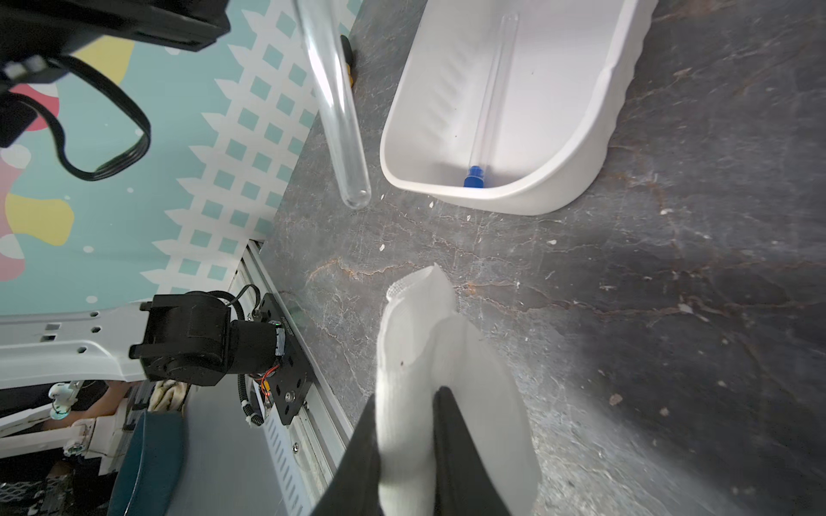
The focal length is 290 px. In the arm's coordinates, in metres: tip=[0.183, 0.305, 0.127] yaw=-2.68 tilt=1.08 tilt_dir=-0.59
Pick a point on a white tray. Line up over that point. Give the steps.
White tray: pixel (577, 49)
Where the gripper would land: (543, 402)
Gap right in the image ≈ 0.068 m
Gap up in the image ≈ 0.225 m
Image right, in the arm's axes = (cos(yaw), sin(yaw)) = (cos(-2.68), sin(-2.68)) = (-0.895, -0.445)
Image up, in the arm's axes = (-sin(yaw), cos(yaw)) = (0.445, -0.895)
Move = gap right × image right + gap up × image up = 0.068 × (-0.895, -0.445) + 0.225 × (0.445, -0.895) = (0.039, -0.232) m
Goal = tip + move = (0.183, 0.305) + (0.039, -0.232) = (0.222, 0.073) m
Length of the move = √(0.039² + (-0.232)²) = 0.235 m
Lined up before the move (within 0.02 m)? 0.235 ≥ 0.02, so no
